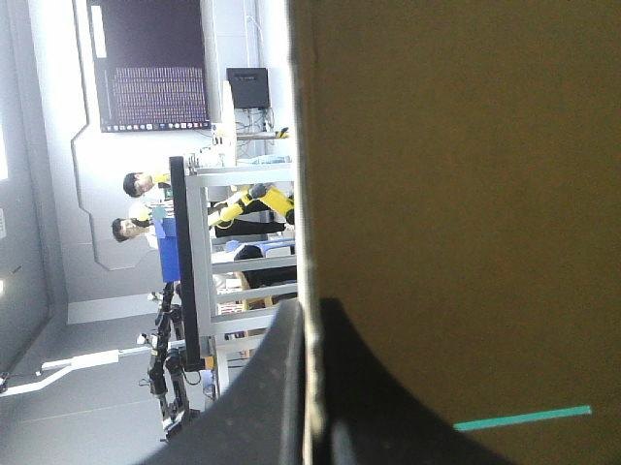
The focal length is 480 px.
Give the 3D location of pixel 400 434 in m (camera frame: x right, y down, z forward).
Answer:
(0.012, 0.030, 0.064)

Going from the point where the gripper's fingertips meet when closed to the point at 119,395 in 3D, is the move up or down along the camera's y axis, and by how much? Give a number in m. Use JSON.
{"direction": "down", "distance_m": 1.374}

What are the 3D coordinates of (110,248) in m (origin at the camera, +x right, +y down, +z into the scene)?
(-1.859, 0.378, 4.567)

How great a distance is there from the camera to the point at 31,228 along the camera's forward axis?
4319 millimetres

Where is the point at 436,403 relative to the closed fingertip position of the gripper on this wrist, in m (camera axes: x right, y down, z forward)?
(0.043, 0.035, 0.045)

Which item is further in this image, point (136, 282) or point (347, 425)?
point (136, 282)

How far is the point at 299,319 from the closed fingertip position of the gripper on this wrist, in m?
0.02

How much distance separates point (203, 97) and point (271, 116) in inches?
26.03

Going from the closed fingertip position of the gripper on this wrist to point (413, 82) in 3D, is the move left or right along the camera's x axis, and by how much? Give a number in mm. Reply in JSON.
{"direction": "right", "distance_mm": 32}

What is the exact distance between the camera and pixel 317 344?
0.312 ft

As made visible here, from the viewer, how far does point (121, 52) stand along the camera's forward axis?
4.32 metres

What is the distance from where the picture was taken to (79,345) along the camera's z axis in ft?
14.13

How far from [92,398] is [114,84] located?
263.9 cm

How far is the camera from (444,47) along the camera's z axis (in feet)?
0.49

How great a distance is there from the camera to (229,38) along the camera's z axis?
4561mm

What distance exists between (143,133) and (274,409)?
15.522 ft

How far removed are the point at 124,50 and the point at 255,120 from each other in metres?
1.30

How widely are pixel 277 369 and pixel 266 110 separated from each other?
466.4cm

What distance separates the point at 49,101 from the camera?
13.959 ft

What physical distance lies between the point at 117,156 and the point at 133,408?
2211 millimetres

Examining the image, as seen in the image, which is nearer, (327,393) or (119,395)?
(327,393)

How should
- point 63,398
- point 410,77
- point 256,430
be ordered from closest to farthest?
point 256,430 < point 410,77 < point 63,398

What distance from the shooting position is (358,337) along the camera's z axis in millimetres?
95

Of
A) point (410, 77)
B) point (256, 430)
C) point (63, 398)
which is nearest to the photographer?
point (256, 430)

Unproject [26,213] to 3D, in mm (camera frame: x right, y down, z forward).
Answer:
(-2456, 43, 4254)

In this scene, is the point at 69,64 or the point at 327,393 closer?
the point at 327,393

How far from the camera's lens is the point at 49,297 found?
176.74 inches
